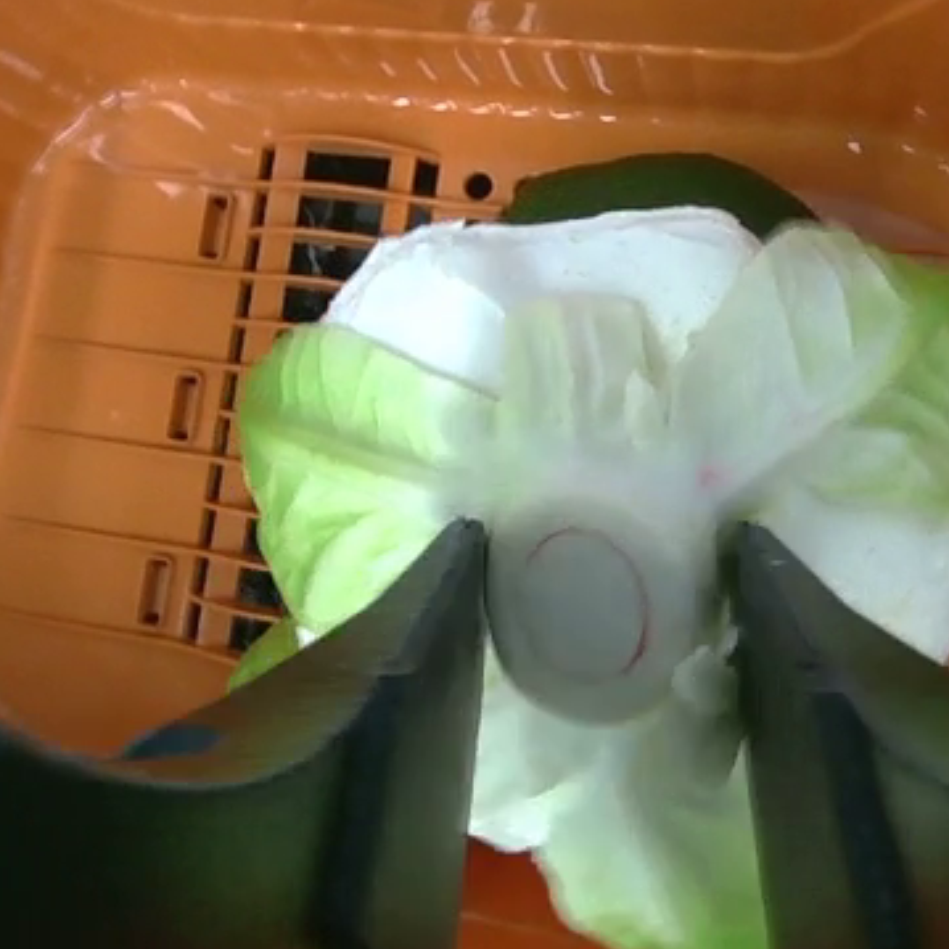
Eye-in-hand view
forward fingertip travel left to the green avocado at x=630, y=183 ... 0.149 metres
